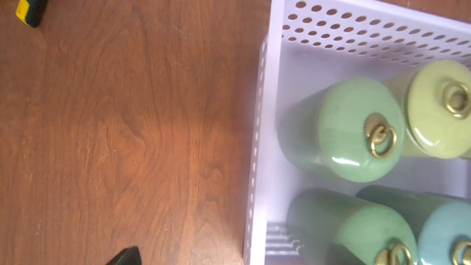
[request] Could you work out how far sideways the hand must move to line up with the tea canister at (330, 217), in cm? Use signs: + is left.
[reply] -8.1
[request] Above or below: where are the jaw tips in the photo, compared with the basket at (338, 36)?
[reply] below
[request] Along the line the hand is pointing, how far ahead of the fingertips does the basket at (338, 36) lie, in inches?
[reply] 7.1
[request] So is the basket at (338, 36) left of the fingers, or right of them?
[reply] right
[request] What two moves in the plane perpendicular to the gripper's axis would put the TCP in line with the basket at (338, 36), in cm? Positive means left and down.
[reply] -11.3, -8.0
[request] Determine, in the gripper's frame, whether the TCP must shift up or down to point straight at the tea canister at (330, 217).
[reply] down
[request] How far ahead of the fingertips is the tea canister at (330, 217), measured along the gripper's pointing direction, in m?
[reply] 0.062
